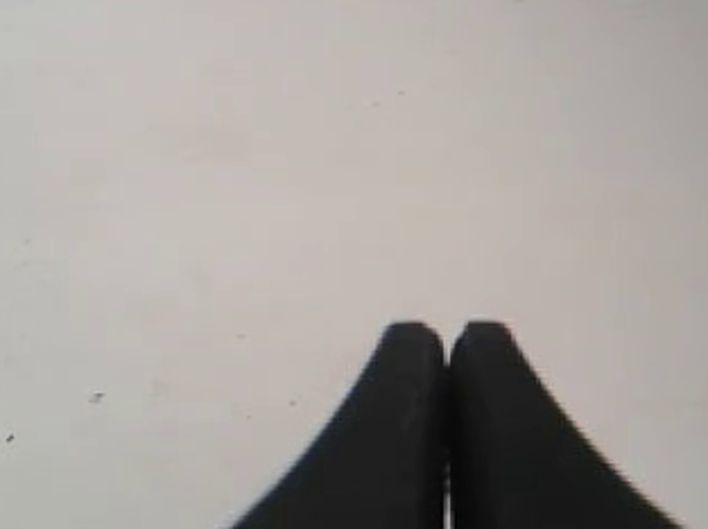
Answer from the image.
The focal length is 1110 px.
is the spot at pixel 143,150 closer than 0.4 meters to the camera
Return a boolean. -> False
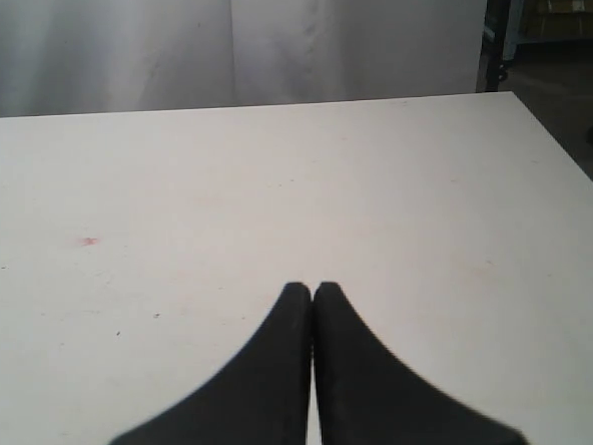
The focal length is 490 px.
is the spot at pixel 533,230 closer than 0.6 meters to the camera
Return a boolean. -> True
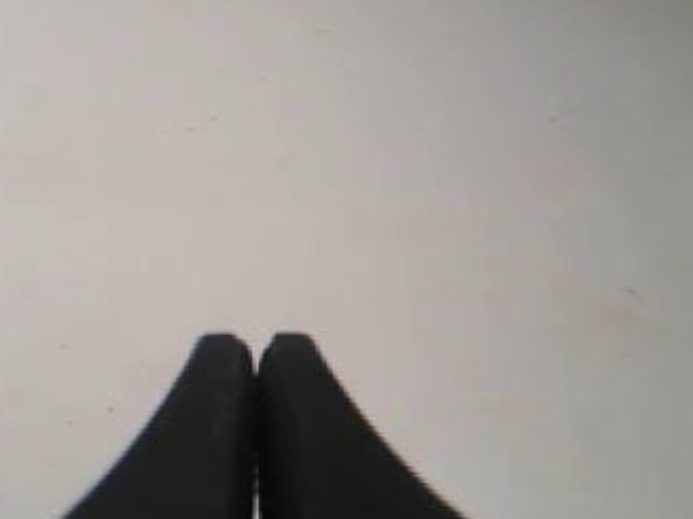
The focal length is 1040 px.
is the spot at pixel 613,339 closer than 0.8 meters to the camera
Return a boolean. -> True
